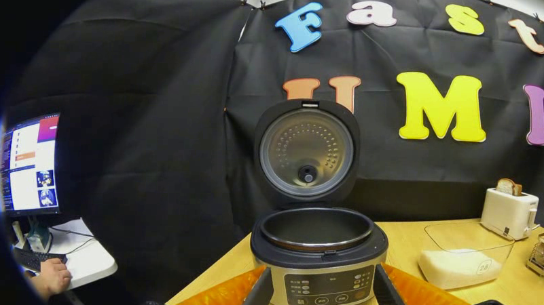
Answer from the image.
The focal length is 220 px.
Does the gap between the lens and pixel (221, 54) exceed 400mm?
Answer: yes
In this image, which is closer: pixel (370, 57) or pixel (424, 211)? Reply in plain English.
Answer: For pixel (370, 57) versus pixel (424, 211), closer to the camera is pixel (424, 211).
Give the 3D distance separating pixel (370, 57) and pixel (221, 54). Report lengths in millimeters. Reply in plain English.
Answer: The distance of pixel (370, 57) from pixel (221, 54) is about 651mm.
